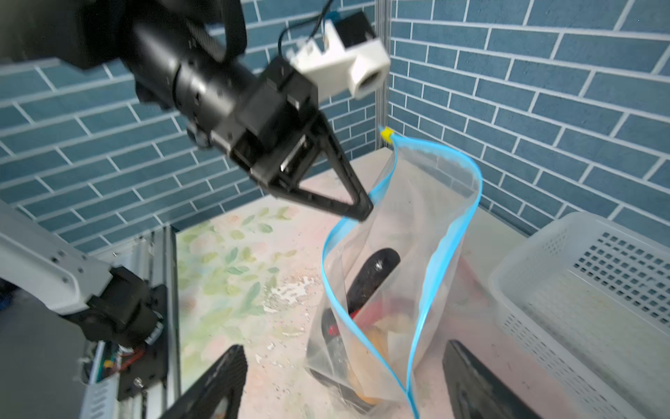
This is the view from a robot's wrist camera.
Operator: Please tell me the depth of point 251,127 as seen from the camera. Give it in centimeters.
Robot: Roughly 13.3 cm
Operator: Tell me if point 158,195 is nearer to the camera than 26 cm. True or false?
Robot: False
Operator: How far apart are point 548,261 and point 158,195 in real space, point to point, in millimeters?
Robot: Roughly 870 mm
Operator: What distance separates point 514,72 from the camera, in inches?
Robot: Roughly 17.7 in
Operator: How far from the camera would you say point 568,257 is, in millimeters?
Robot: Roughly 438 mm
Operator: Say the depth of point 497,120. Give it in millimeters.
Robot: Roughly 510 mm
